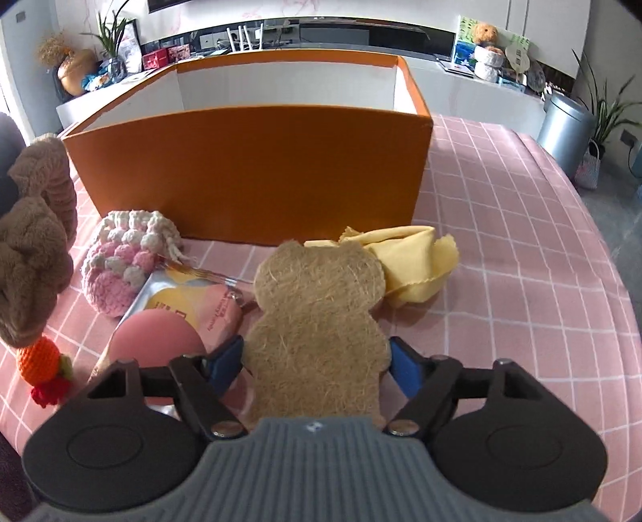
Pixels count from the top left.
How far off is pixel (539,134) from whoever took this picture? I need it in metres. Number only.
1.016
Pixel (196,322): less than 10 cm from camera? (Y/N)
N
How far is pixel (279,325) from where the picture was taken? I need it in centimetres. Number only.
13.0
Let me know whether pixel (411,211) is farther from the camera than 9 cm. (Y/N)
Y
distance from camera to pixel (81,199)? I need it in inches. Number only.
12.1
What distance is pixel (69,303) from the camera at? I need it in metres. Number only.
0.207
